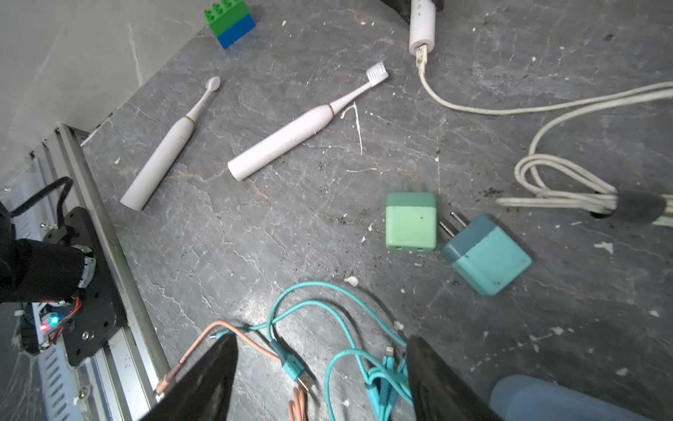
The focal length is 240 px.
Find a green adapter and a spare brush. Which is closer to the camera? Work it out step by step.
Green adapter: pixel (410, 227), depth ≈ 19.6 cm
Spare brush: pixel (171, 142), depth ≈ 32.0 cm
Comparison: 19.6 < 32.0
Closer to the camera: green adapter
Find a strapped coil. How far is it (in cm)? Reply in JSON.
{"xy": [568, 193], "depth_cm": 18.5}
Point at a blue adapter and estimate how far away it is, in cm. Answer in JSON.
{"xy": [486, 255], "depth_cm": 17.6}
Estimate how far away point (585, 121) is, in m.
0.21
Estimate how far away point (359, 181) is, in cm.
25.1
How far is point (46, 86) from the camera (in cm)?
40.1
